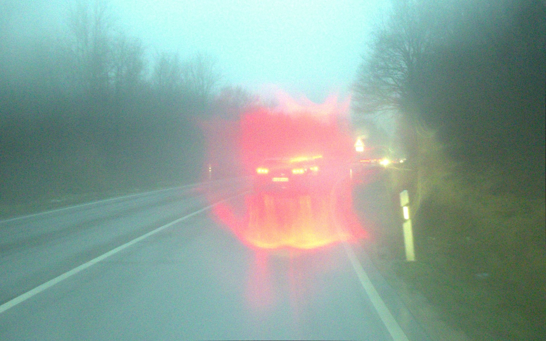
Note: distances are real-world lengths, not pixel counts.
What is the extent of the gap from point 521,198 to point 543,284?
8.26m

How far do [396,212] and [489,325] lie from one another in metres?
5.47

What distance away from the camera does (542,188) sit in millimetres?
21600

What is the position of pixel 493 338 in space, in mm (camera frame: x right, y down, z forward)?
(1954, 1494, 8556)

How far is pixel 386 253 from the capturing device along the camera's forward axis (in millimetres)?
16582

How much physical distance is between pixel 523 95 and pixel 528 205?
22.3 feet

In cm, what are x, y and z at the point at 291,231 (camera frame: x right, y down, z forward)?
(61, 197, 2981)

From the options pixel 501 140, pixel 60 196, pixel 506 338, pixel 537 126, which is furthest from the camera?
pixel 60 196

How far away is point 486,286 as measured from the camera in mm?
12830

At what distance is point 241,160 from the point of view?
98.2 ft

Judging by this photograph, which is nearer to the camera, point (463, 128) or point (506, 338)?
point (506, 338)

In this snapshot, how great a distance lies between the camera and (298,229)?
2974 cm

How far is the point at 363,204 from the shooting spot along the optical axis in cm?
1454

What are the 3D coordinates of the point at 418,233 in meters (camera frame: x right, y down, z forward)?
(2.20, 0.98, 14.54)

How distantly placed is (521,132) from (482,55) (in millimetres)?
5364

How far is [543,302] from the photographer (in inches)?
448

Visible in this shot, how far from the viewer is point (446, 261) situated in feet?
47.6

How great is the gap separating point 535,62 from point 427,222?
12701 millimetres

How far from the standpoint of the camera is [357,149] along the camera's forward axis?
78180 mm

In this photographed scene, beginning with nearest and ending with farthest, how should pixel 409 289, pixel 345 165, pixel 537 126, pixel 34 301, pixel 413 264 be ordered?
pixel 34 301 < pixel 409 289 < pixel 413 264 < pixel 537 126 < pixel 345 165

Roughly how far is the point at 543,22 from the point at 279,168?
10.5 m

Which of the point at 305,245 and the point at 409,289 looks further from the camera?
the point at 305,245

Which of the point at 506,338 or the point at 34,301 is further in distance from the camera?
the point at 34,301
